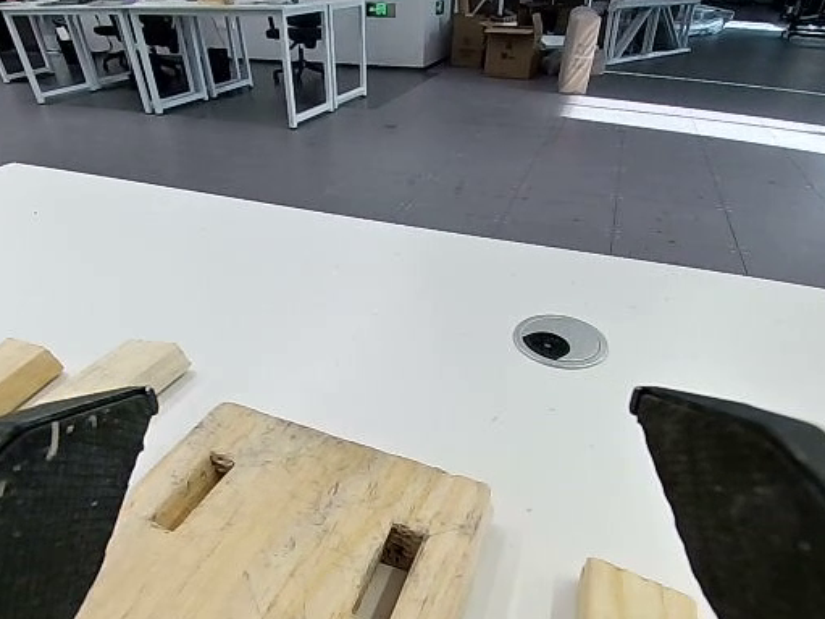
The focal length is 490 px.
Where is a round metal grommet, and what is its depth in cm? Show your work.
Position in the image: (552, 340)
Opposite edges: (515, 341), (606, 341)
Apparent span = 606 - 515 = 91 px
Actual span: about 5.8 cm
Distance from the camera = focal length * actual span / apparent span = 490 * 5.8 / 91 = 31.2 cm
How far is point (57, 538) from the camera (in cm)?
6.9
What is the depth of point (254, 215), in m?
0.480
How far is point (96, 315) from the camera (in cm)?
34.6
